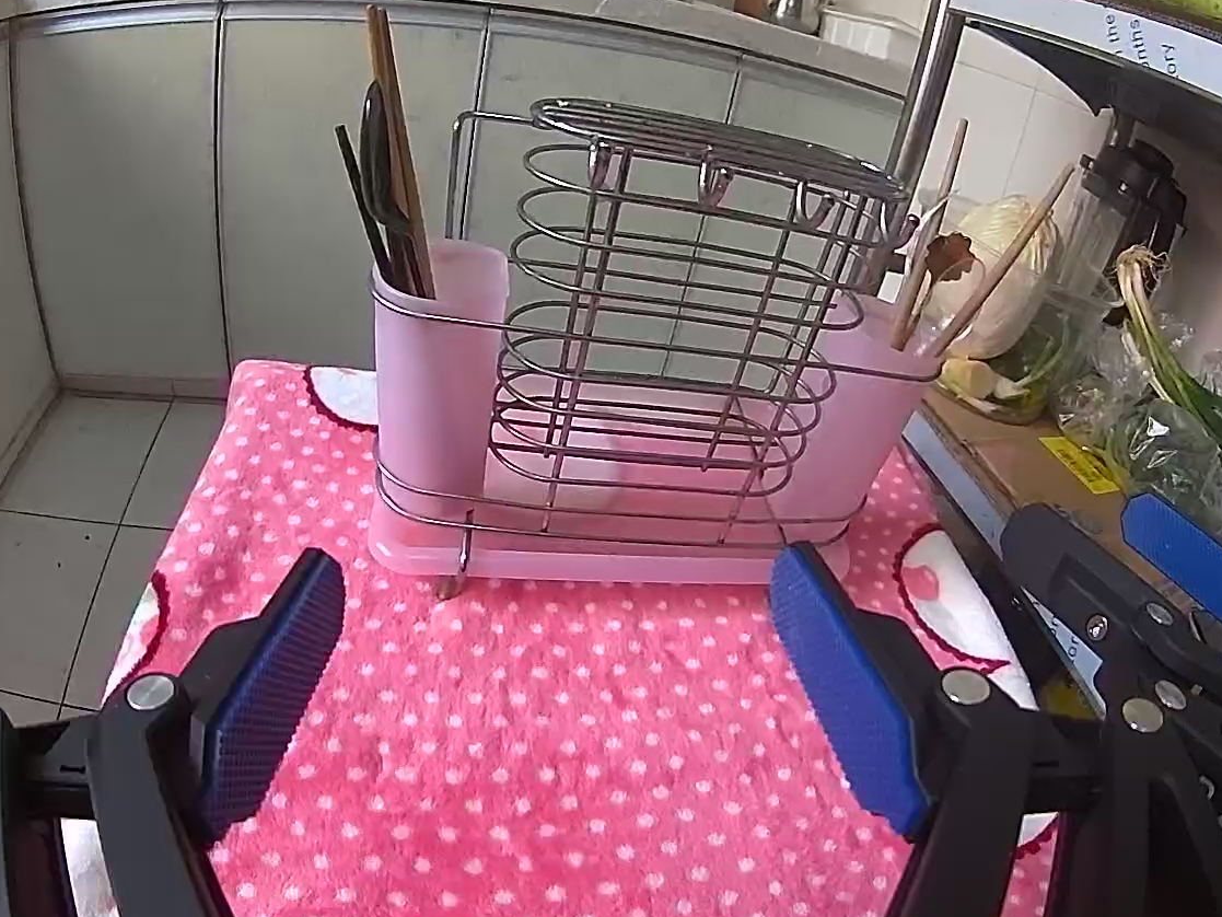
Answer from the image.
Work out how far the pink utensil holder @ x=438, y=349 is from the camera's viewpoint.
=> 10.5 inches
Estimate the pink utensil holder @ x=438, y=349's real width, not how big it looks in the image.
=> 2.0 inches
Give me the range from the camera to the pink dotted towel @ x=547, y=813.
=> 9.7 inches
